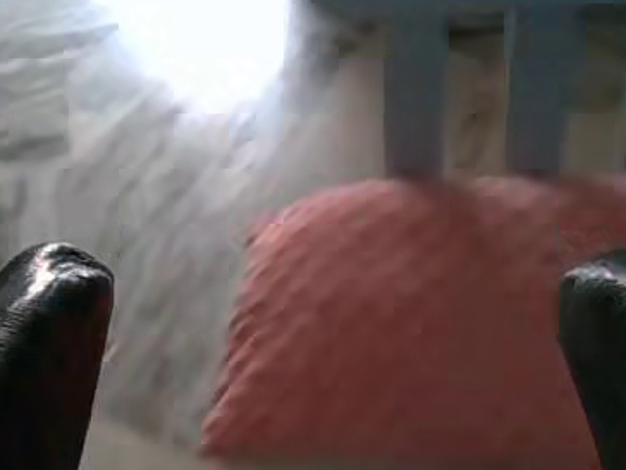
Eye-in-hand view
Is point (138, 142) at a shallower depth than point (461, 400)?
nope
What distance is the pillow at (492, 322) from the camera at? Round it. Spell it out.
forty-one centimetres
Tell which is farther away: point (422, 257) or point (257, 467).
point (422, 257)
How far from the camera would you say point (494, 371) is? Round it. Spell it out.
forty centimetres
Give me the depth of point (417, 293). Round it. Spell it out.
forty-three centimetres
